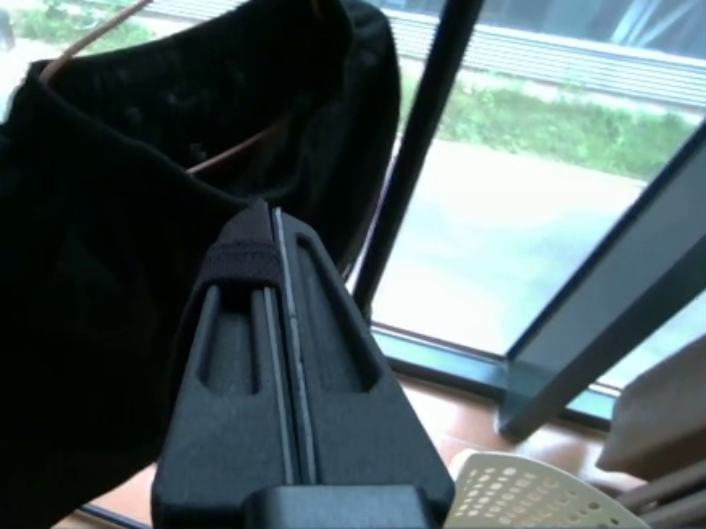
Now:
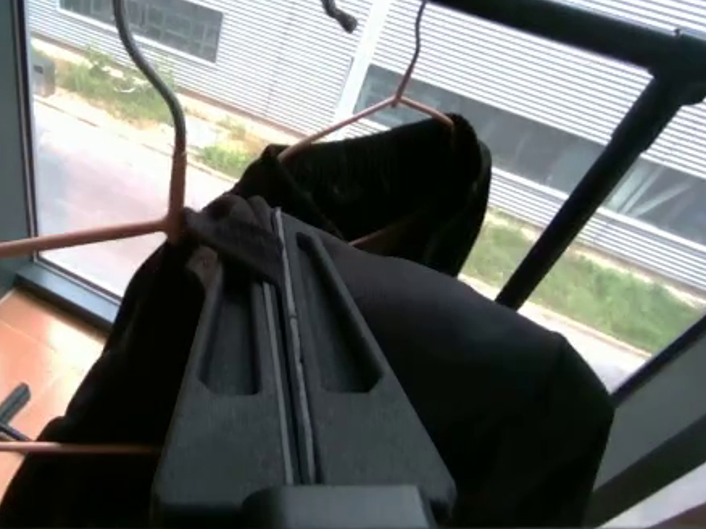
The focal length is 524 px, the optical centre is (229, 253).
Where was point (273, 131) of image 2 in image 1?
hidden
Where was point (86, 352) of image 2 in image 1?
hidden
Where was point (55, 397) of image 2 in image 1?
hidden
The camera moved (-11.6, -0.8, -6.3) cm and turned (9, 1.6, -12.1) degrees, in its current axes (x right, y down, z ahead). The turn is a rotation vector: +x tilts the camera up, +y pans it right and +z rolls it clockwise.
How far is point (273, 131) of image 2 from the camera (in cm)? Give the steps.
In image 1: hidden, so can't triangulate
Depth: about 98.4 cm
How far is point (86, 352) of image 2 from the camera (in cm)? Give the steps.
In image 1: hidden, so can't triangulate
Depth: about 135.6 cm
